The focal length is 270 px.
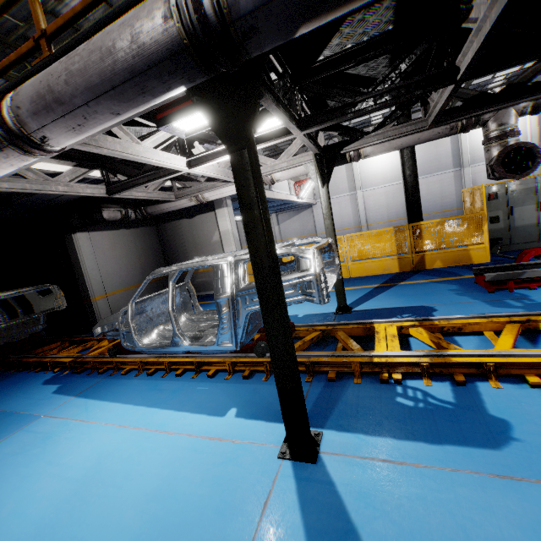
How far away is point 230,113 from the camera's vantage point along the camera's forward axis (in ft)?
7.02

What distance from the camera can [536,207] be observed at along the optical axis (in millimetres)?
8375

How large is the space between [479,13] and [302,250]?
278 cm

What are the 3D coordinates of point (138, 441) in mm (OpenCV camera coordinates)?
(-1551, 2007, 3172)

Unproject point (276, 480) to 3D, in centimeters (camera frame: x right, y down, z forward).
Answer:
(5, 181, 233)

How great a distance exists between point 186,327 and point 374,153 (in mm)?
5512

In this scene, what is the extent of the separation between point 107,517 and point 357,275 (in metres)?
8.58

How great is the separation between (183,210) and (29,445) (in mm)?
9012

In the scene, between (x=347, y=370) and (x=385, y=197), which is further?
(x=385, y=197)

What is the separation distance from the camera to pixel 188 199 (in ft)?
23.9

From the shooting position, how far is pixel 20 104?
217 cm

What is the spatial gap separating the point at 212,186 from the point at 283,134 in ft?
10.7

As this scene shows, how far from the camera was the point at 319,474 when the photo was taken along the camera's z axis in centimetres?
231

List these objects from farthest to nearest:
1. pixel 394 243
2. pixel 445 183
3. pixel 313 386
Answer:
pixel 445 183 → pixel 394 243 → pixel 313 386

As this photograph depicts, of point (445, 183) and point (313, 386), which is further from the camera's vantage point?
point (445, 183)

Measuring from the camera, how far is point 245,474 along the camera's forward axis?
8.05 feet

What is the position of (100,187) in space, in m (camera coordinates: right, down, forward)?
(-3.31, -1.62, 5.26)

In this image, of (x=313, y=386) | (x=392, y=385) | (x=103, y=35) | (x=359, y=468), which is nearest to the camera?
(x=103, y=35)

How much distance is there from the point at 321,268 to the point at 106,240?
29.7 feet

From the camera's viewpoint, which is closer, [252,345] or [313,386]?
[313,386]

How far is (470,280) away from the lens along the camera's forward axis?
21.9ft

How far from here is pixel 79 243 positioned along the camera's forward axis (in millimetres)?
8680

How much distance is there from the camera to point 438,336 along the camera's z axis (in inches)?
153
